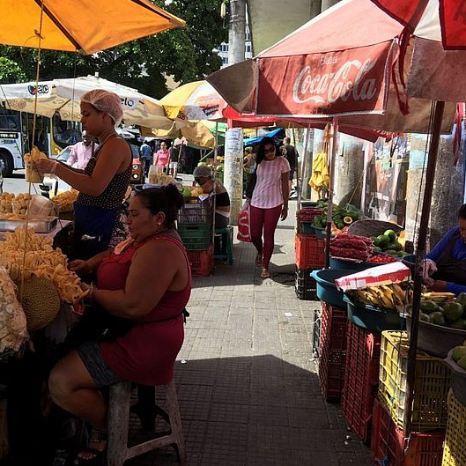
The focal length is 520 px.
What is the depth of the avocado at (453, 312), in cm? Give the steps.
Edges: (453, 301), (453, 321)
Actual span ≈ 11.9 cm
Apparent span = 321 - 301 = 20 px
Depth = focal length * actual span / apparent span = 520 * 11.9 / 20 = 309.4 cm
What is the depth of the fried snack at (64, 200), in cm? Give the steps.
Edges: (50, 199), (76, 199)
Actual span ≈ 23.6 cm
Apparent span = 76 - 50 = 26 px
Depth = focal length * actual span / apparent span = 520 * 23.6 / 26 = 472.0 cm
